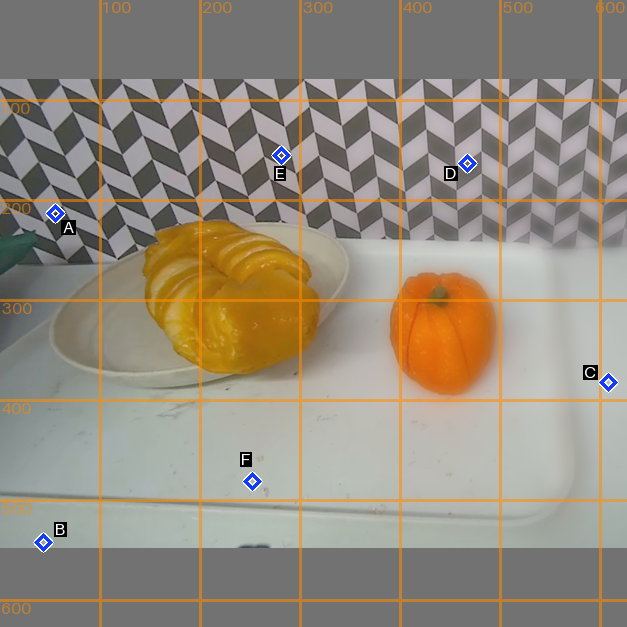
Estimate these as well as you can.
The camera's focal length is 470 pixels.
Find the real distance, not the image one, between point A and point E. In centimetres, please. About 23.4 centimetres
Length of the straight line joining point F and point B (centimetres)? About 9.5 centimetres
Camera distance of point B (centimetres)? About 28.2 centimetres
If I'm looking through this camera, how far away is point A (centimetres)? About 55.4 centimetres
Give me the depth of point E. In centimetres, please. About 46.1 centimetres
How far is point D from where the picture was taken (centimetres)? About 41.7 centimetres
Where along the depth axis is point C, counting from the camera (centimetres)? About 27.0 centimetres
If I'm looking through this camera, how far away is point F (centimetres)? About 27.7 centimetres
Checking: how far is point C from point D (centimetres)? About 23.6 centimetres
